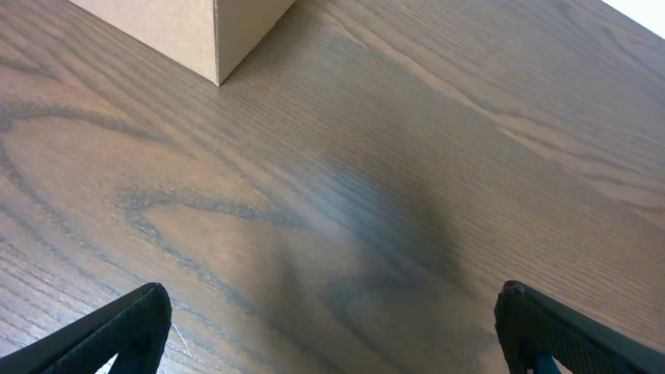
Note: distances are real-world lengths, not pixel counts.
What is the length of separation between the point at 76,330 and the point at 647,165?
48.5cm

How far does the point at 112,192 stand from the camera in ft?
0.672

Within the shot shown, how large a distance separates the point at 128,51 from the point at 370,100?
190 mm

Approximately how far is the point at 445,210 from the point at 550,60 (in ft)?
0.853

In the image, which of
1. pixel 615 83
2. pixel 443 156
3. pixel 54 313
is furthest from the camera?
pixel 615 83

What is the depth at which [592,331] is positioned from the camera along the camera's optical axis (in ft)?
0.212

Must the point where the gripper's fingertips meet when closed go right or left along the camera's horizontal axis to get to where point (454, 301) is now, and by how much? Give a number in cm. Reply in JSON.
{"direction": "right", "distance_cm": 8.8}

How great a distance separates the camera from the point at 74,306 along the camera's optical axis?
0.178 metres

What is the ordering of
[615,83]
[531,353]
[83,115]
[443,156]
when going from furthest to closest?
[615,83], [443,156], [83,115], [531,353]

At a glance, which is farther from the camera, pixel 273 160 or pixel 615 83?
pixel 615 83

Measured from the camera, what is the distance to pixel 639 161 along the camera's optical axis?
35.3cm

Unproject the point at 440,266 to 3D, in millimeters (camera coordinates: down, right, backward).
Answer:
(59, 80, -243)

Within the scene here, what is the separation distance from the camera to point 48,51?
230 millimetres

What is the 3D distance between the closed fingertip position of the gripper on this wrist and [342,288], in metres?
0.129

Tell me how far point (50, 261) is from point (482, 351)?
0.270 meters

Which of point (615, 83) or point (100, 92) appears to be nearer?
point (100, 92)

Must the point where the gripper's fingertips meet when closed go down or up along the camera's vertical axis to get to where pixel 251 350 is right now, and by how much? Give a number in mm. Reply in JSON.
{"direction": "down", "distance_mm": 60}

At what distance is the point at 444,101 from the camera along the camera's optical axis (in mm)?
312

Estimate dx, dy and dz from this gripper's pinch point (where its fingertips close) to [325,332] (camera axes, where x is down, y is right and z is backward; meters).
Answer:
(0.055, -0.002, -0.111)

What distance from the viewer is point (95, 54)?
23.8 cm

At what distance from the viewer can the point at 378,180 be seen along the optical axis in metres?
0.259

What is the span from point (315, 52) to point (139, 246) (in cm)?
20.6

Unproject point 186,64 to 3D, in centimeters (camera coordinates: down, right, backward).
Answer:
(-9.0, -10.7, -25.1)

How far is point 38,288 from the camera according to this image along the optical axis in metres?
0.177

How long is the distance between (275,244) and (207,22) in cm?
14.4

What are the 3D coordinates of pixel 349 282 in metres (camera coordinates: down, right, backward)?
(0.064, 0.013, -0.222)

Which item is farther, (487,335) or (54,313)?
(487,335)
